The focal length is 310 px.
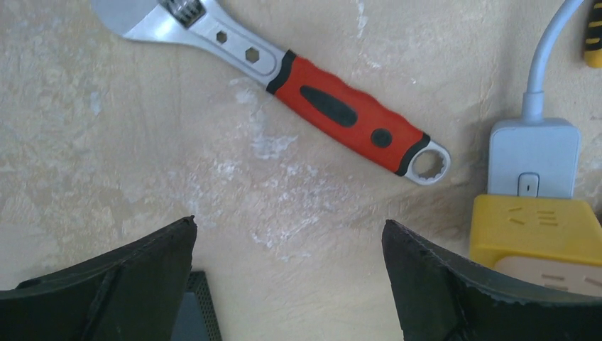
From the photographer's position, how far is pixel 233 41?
0.184 meters

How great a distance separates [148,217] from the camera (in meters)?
0.240

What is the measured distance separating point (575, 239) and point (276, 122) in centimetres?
18.0

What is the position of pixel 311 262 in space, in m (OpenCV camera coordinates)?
(0.005, 0.073, 0.251)

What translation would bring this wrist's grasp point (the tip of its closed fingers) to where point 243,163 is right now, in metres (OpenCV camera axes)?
(-0.038, -0.032, 0.074)

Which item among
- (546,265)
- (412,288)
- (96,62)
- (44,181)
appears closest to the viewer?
(412,288)

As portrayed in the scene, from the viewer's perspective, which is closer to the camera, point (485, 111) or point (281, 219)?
point (485, 111)

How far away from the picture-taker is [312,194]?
0.229 m

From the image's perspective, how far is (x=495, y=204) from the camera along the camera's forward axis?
18.5 centimetres

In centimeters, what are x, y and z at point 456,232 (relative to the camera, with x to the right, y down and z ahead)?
(11.8, 4.7, 23.8)

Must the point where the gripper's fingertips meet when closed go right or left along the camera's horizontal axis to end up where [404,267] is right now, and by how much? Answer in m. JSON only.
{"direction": "right", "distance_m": 0.045}

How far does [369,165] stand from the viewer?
0.220m

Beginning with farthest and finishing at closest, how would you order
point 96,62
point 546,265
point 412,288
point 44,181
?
point 44,181
point 96,62
point 546,265
point 412,288

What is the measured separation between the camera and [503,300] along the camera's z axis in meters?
0.060

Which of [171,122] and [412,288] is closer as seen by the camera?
[412,288]

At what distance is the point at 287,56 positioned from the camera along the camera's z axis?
0.184 m

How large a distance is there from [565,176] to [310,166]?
0.155m

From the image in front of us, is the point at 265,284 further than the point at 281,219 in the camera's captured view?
Yes

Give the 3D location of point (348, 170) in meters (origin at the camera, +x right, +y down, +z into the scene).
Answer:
(0.031, -0.002, 0.222)

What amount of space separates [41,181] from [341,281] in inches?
9.82

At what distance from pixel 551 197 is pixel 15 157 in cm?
36.8

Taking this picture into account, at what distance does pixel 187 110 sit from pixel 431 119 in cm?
16.7

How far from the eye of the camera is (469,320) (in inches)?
2.80

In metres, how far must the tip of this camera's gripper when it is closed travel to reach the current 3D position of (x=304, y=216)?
0.088

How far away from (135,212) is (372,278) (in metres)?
0.199

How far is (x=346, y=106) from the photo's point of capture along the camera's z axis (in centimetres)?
19.0

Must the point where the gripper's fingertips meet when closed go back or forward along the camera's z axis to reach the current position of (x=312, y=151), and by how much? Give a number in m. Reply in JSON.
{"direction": "forward", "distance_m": 0.069}
